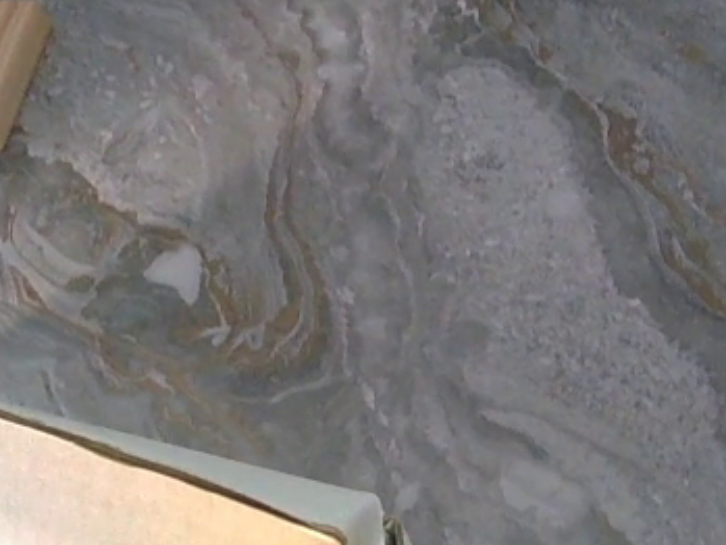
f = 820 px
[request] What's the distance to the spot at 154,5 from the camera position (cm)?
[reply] 32.0cm
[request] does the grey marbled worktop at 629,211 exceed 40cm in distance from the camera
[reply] nope
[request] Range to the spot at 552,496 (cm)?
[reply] 22.5cm
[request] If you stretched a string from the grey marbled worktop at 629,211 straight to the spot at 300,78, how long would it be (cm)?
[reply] 12.4cm
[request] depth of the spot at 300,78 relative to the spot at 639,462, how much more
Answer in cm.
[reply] 7.0cm
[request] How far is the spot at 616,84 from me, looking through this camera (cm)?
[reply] 28.1cm
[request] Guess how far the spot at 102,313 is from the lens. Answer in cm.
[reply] 26.5cm
